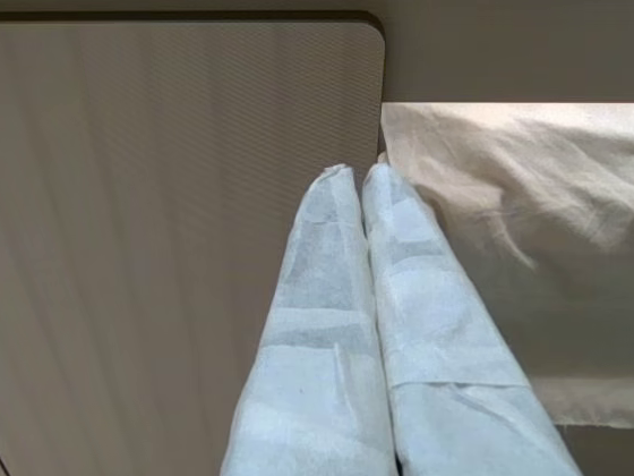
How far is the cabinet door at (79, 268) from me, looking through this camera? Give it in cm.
About 62.6 cm from the camera.
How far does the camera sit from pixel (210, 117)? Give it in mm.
Pixel (210, 117) sits about 518 mm away.
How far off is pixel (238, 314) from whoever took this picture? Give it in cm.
Close to 66.8 cm.
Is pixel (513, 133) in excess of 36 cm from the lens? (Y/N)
Y.
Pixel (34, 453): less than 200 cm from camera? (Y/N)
Y.
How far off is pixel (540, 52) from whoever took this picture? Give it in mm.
The camera is 499 mm from pixel (540, 52).
